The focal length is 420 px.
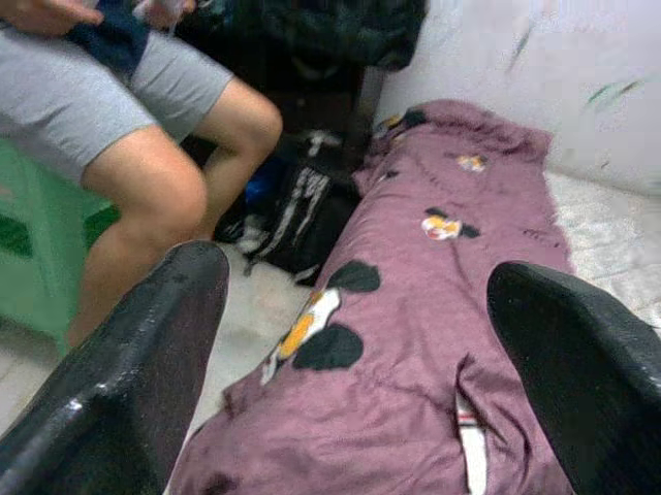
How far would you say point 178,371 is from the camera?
0.072 meters

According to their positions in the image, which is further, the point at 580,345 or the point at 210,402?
the point at 210,402

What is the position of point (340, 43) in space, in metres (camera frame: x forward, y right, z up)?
(1.036, 0.020, 0.506)

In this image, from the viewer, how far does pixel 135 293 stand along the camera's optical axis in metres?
0.071

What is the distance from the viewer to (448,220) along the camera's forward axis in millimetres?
889

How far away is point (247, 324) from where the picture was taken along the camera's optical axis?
44.20 inches

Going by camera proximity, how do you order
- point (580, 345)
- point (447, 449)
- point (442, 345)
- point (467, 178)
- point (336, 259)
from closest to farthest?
point (580, 345), point (447, 449), point (442, 345), point (336, 259), point (467, 178)

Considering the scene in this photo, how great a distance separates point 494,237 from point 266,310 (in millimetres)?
637

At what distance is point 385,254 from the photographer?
728 mm

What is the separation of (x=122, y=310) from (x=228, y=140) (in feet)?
2.958

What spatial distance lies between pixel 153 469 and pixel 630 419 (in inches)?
2.81

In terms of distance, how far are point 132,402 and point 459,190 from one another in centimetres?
104.7

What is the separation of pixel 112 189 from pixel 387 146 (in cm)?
96.3

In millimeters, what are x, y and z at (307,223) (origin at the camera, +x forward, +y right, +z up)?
(1222, -73, 72)

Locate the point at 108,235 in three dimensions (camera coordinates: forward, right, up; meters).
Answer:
(0.665, -0.354, 0.020)

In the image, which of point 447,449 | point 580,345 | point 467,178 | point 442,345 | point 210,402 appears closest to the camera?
point 580,345

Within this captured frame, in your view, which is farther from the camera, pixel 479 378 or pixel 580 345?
pixel 479 378

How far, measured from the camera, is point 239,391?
0.826m

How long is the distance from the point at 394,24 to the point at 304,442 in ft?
3.218

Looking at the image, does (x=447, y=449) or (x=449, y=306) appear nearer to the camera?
(x=447, y=449)

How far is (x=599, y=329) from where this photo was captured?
0.219 feet

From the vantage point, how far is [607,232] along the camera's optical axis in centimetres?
106.5

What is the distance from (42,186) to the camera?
29.14 inches
